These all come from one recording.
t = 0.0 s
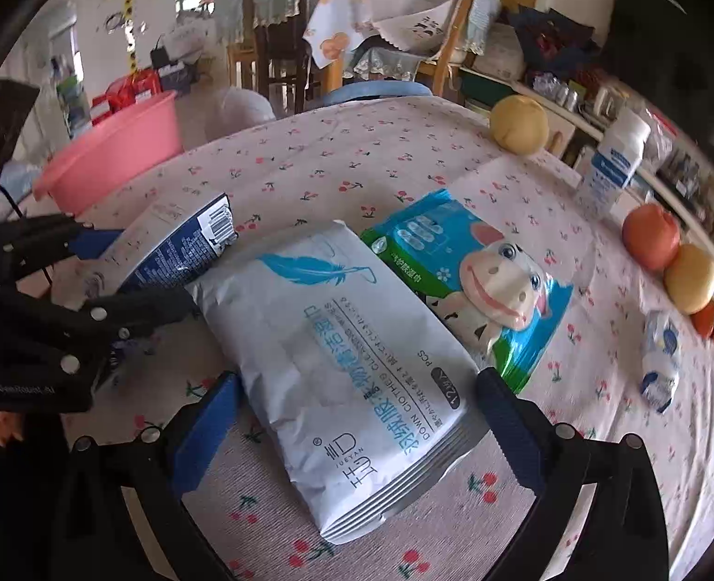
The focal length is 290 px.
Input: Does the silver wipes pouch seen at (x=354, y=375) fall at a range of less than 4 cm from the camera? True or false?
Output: False.
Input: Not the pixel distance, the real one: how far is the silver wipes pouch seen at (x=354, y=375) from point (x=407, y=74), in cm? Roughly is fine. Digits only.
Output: 146
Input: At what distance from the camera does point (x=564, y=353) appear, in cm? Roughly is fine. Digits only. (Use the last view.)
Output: 13
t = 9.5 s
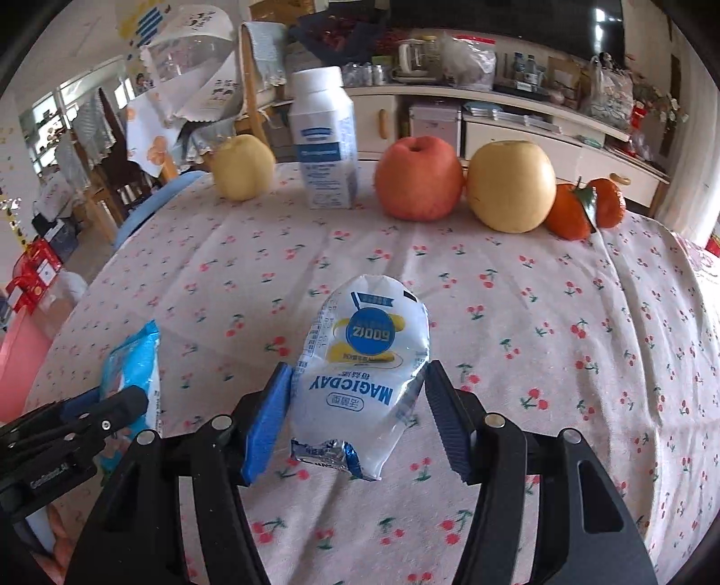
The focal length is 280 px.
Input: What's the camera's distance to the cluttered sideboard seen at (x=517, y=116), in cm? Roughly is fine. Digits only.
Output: 87
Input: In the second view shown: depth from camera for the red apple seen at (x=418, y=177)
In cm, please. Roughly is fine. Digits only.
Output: 19
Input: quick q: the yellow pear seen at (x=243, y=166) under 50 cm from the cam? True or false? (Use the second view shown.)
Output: True.
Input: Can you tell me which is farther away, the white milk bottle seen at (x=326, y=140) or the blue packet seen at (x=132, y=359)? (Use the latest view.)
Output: white milk bottle
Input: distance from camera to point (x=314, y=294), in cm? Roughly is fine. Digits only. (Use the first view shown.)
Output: 12
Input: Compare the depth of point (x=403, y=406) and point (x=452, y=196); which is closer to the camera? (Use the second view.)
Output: point (x=403, y=406)
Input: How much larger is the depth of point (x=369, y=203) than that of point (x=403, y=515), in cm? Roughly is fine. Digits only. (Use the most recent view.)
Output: 16
